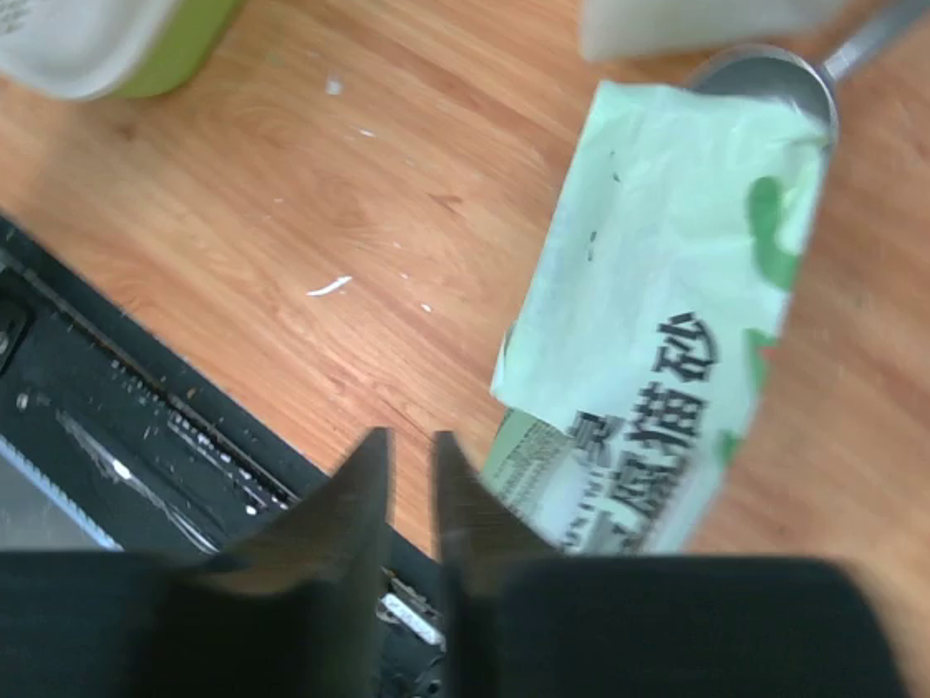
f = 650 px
Input: Which vertical edge of the picture, left or right, is furthest from the green bag seen at (x=660, y=284)?
(A) left
(B) right
Output: (A) left
Input: To bring the green bag seen at (x=660, y=284) to the middle of the view, should the image content be dragged right or left?
(A) left
(B) right
Output: (A) left
